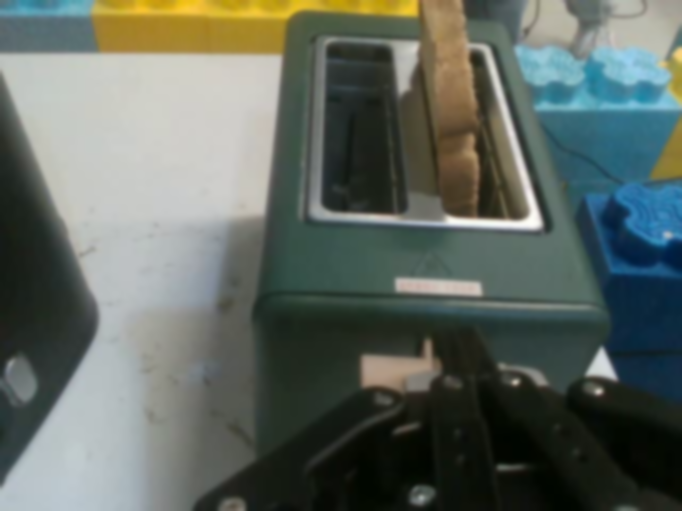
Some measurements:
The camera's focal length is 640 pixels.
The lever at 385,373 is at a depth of 8.5 inches.
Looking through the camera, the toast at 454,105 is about 9.4 inches away.
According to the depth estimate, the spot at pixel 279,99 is 12.1 inches from the camera.
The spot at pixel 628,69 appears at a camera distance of 42.4 inches.
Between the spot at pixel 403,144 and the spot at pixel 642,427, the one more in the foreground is the spot at pixel 642,427.
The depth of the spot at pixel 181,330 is 15.6 inches.
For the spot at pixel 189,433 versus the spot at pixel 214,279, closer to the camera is the spot at pixel 189,433.
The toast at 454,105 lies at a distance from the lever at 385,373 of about 4.0 inches.
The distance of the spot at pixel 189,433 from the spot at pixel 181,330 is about 2.8 inches.
